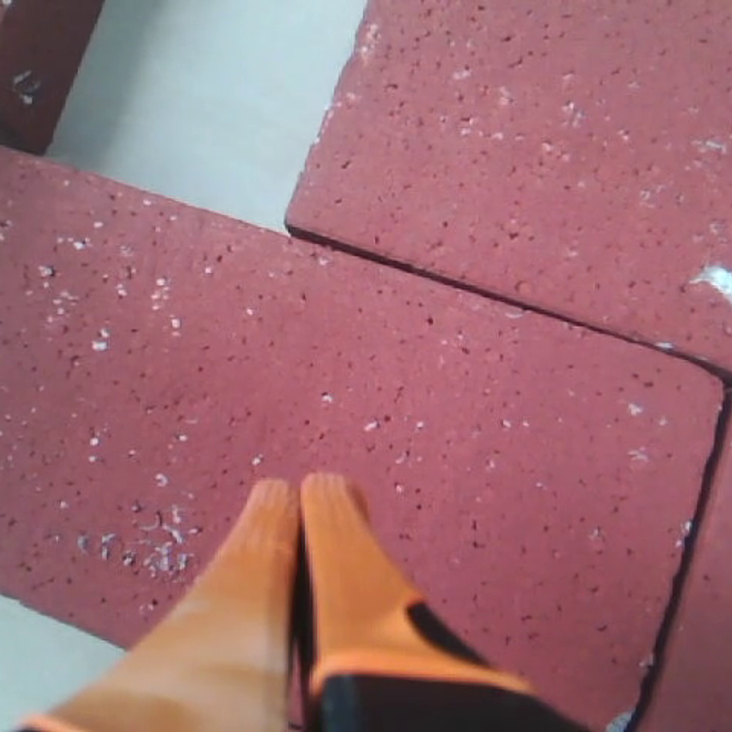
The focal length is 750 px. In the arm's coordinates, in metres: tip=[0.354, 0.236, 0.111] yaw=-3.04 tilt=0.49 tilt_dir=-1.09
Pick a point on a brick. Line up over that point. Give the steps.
Brick: at (84, 357)
Where the gripper would land: (356, 487)
Error right in the image ≈ -0.077 m
Error up in the image ≈ 0.033 m
Image right, in the arm's axes = (cos(yaw), sin(yaw)) = (cos(-3.04), sin(-3.04)) = (-0.995, -0.101)
Image up, in the arm's axes = (-sin(yaw), cos(yaw)) = (0.101, -0.995)
Move = error right × image right + error up × image up = -0.077 × (-0.995, -0.101) + 0.033 × (0.101, -0.995) = (0.080, -0.025) m
Target = tip + move = (0.354, 0.236) + (0.080, -0.025) = (0.434, 0.211) m
Distance to move = √(0.080² + (-0.025)²) = 0.084 m
Lined up before moving (within 0.02 m)? 0.084 ≥ 0.02, so no
